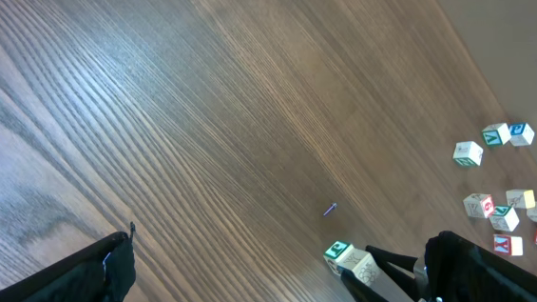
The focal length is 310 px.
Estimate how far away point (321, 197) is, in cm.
39.1
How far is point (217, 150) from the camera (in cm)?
34.1
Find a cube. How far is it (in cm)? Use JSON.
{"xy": [497, 135], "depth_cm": 53.2}
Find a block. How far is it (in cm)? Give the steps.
Pixel: (478, 203)
Endpoints: (478, 193), (478, 217)
Apparent size = 217 - 193 = 24 px
Actual size: about 3.8 cm
Distance = focal length * actual size / apparent size = 310 * 3.8 / 24 = 49.1 cm
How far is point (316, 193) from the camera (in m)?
0.389
